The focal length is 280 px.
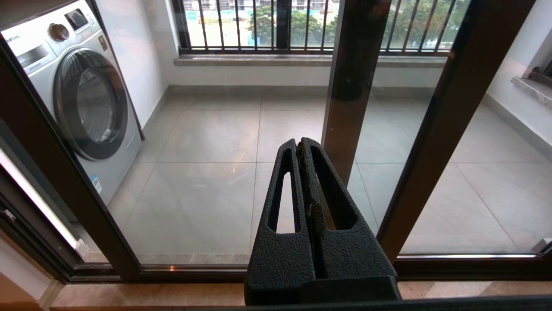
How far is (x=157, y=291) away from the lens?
1.15m

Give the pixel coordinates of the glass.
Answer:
(207, 172)

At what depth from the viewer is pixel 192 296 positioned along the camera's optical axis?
1117mm

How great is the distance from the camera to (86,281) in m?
1.18

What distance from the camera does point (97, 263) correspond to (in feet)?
4.13

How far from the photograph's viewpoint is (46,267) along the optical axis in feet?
3.51

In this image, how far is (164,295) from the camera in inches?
44.51

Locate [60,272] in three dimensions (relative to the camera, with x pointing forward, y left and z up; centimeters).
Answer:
(114.0, 88.9, -47.3)

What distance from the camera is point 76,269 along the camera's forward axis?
122.9 centimetres

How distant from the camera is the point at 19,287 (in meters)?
0.98

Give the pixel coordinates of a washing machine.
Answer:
[82, 99]

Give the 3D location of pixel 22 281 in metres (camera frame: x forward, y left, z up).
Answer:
(0.983, 0.898, -0.437)
